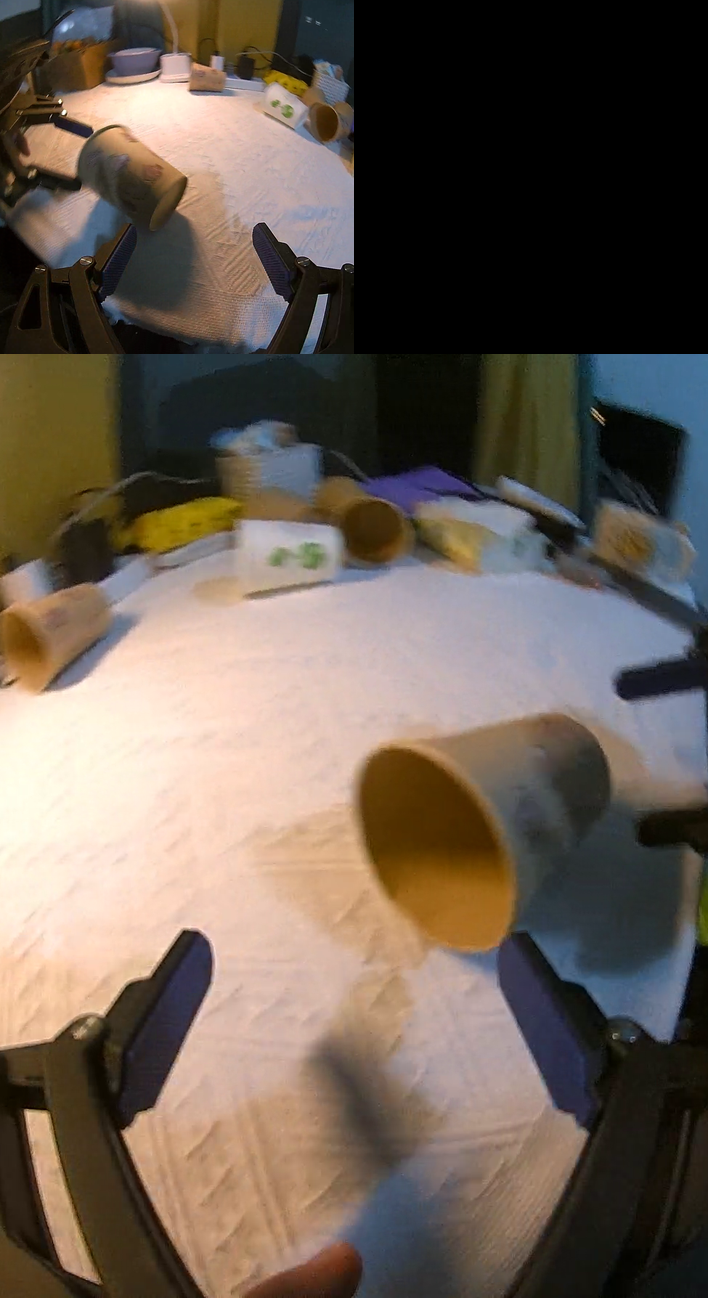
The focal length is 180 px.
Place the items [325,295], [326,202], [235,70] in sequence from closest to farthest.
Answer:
[325,295] < [326,202] < [235,70]

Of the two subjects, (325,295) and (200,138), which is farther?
(200,138)

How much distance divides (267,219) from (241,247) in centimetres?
4.2

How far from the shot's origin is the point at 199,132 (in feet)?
0.877

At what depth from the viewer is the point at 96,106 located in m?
0.352

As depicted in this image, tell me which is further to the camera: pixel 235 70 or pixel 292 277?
pixel 235 70

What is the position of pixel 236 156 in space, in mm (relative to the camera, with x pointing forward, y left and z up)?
(225, -78, 27)

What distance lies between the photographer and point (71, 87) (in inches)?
17.24

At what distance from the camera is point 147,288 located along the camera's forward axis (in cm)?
12.0

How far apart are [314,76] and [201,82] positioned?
327 millimetres

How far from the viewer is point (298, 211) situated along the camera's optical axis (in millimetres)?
159

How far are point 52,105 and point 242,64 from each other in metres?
0.466

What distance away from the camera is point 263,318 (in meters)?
0.094

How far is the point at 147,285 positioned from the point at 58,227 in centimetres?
11.2

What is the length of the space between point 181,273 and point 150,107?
30.3cm

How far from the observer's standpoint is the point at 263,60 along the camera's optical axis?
0.404m

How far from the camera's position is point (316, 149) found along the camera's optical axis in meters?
0.236

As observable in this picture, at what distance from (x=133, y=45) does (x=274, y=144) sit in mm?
586

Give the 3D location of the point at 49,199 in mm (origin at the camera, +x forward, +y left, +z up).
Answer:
(179, 160, -27)

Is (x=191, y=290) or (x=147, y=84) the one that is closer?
(x=191, y=290)

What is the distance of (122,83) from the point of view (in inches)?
17.48

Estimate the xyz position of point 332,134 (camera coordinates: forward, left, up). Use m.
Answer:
(0.227, -0.284, 0.079)

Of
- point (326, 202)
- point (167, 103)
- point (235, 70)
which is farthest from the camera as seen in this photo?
point (235, 70)
